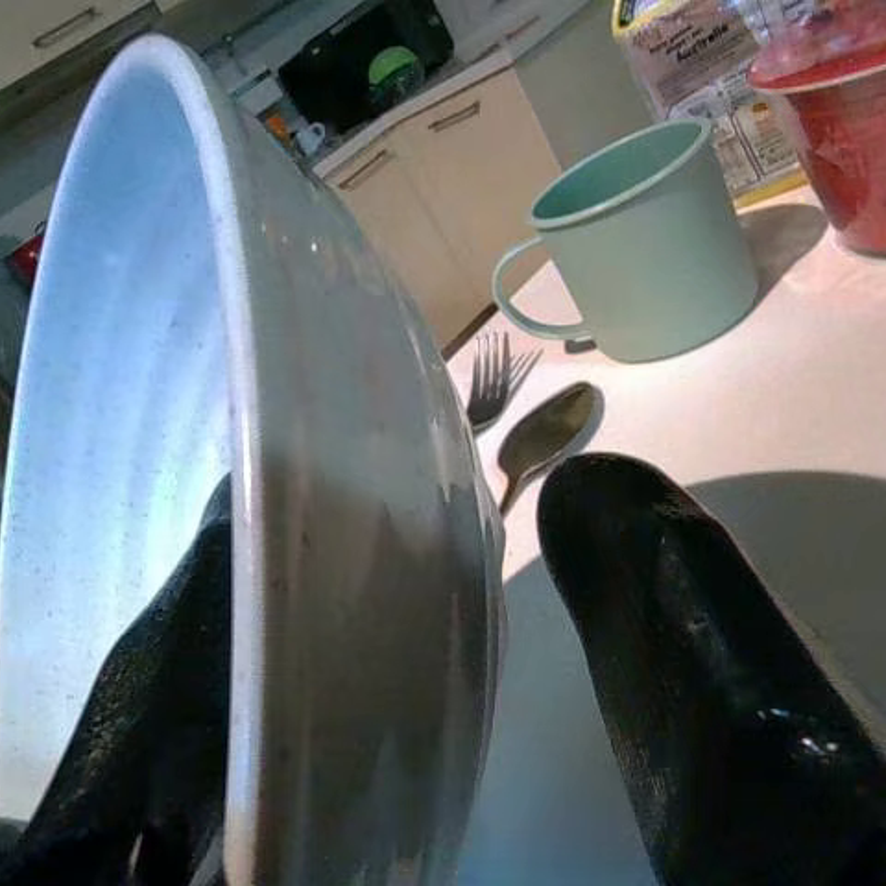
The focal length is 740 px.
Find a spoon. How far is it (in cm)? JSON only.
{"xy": [541, 434], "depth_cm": 34.0}
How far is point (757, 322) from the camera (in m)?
0.32
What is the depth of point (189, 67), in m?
0.08
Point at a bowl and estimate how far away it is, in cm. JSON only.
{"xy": [128, 425], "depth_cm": 18.8}
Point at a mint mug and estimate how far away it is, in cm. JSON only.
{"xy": [643, 250], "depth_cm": 30.6}
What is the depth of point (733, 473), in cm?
25.4
